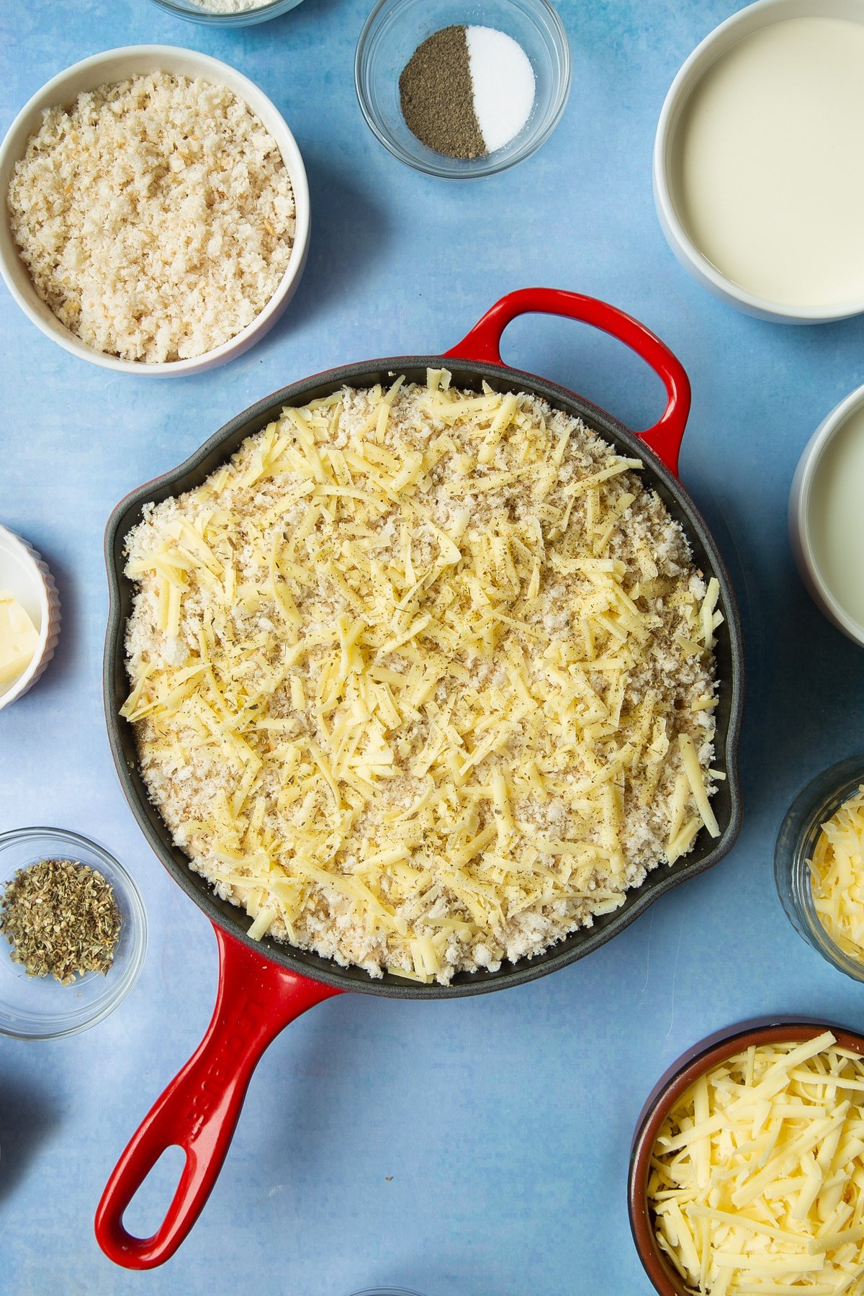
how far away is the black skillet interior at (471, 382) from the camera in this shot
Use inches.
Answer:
The camera is 19.2 inches from the black skillet interior at (471, 382).
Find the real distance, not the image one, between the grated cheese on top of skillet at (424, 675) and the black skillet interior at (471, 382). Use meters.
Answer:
roughly 0.127 meters
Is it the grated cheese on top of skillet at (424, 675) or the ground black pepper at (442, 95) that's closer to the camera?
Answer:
That would be the grated cheese on top of skillet.
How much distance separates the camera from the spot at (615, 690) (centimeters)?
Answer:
45.8 centimeters or so.
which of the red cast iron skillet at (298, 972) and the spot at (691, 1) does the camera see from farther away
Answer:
Probably the spot at (691, 1).
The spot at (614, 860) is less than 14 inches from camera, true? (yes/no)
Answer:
no
